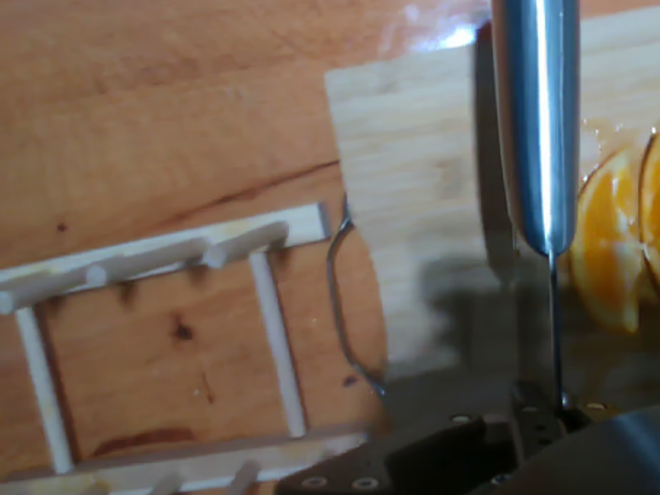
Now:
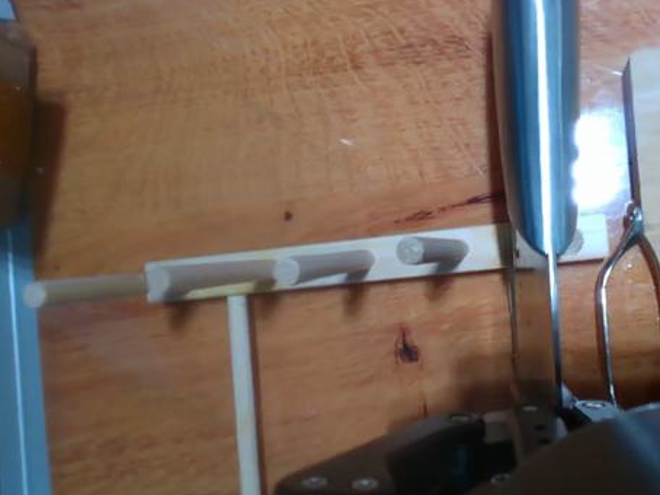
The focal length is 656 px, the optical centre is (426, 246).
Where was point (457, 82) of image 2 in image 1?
[193, 98]
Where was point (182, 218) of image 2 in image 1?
out of view
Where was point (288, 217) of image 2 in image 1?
[62, 228]
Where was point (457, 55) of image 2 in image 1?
[190, 76]
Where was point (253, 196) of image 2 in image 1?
[28, 213]
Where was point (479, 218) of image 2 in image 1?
[228, 214]
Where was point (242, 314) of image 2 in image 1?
[29, 318]
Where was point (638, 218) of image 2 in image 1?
[349, 207]
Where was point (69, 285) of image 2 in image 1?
out of view
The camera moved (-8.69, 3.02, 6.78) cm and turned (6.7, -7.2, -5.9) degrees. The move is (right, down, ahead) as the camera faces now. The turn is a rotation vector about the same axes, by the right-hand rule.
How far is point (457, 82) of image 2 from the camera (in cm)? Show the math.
Match in image 1: (193, 98)
Lens distortion: small
Corrected for the turn = (193, 98) rotated by (-6.7, 7.2, 5.9) degrees = (298, 163)
Disparity in x = 298 - 457 = -159 px
Pixels from centre = 298 - 426 = -128 px
Depth = (focal length · move right - pixels from centre · move ahead) / disparity = (656 · (-8.69) - (-128) · 6.78) / (-159) = (-5700.64 - (-867.84)) / (-159) = -4832.8 / (-159) = 30.4 cm
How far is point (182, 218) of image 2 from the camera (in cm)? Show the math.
Match in image 1: out of view, so can't triangulate
Estimated depth ≈ 32.8 cm
